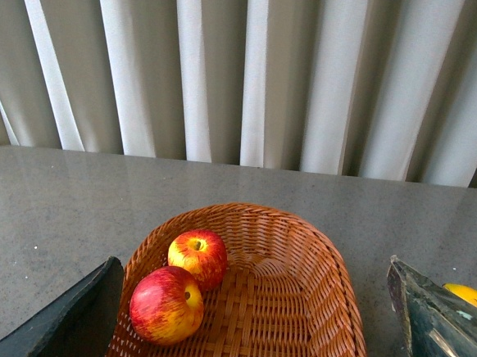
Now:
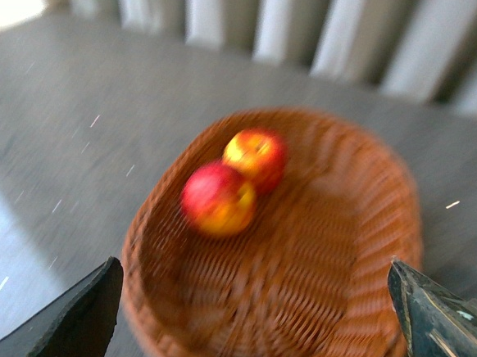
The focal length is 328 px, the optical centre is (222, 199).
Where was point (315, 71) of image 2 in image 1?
[242, 165]
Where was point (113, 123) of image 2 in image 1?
[56, 245]
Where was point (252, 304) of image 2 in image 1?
out of view
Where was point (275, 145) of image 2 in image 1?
[213, 241]
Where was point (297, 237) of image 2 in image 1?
[251, 326]
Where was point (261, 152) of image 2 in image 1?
[201, 250]
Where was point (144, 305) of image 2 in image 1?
out of view
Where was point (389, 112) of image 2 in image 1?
[311, 190]
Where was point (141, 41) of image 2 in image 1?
[79, 163]
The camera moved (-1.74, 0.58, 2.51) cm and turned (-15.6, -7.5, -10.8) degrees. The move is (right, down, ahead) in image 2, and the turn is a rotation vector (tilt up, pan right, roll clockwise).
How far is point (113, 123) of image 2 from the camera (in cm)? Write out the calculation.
In image 1: (56, 245)
Lens distortion: small
With the camera's turn undone = (56, 245) rotated by (15.6, 7.5, 10.8) degrees = (108, 129)
Shift in y = 129 - 123 = 6 px, too small to triangulate
Estimated depth ≈ 49.3 cm
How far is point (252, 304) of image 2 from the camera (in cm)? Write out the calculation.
In image 1: out of view, so can't triangulate
Estimated depth ≈ 29.0 cm
